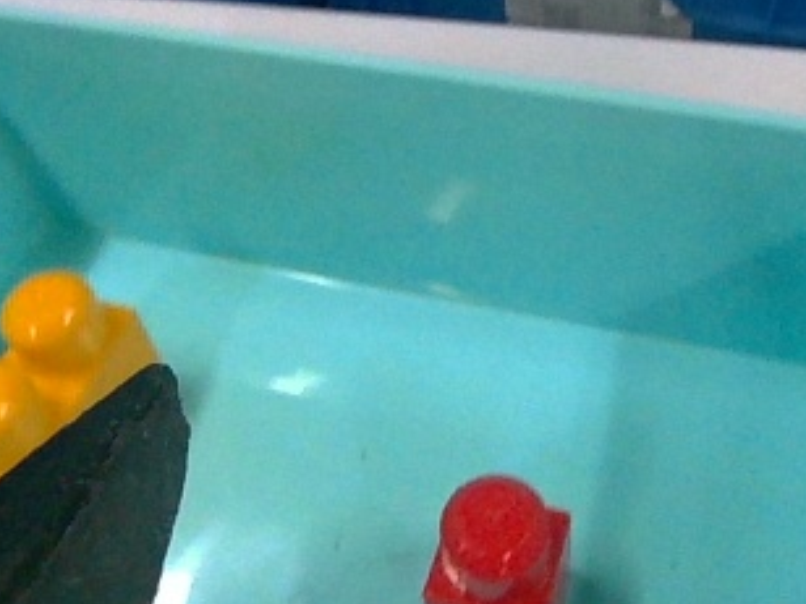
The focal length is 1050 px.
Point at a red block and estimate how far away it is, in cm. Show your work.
Location: (493, 594)
Opposite edges: (435, 556), (565, 587)
Size in the image = sqrt((565 - 435)^2 + (587 - 556)^2) = 134 px
True size: about 3.3 cm
Distance = focal length * true size / size in the image = 1050 * 3.3 / 134 = 25.9 cm
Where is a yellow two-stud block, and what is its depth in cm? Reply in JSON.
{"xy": [74, 343], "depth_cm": 29.4}
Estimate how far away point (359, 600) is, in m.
0.294
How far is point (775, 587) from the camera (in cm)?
29.3
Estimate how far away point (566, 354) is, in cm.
34.5
